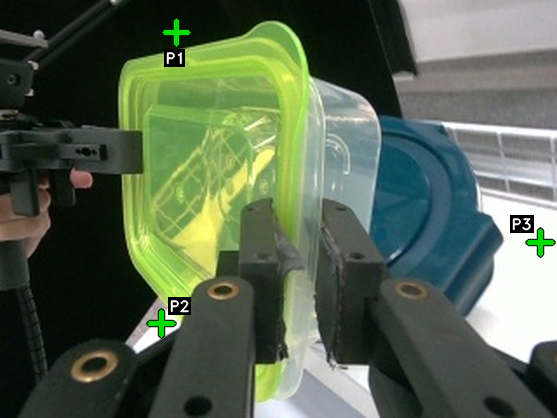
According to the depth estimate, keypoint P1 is 1.08 m from the camera.
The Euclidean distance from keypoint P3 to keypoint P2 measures 0.53 m.
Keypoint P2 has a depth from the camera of 0.61 m.
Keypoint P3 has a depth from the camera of 0.41 m.
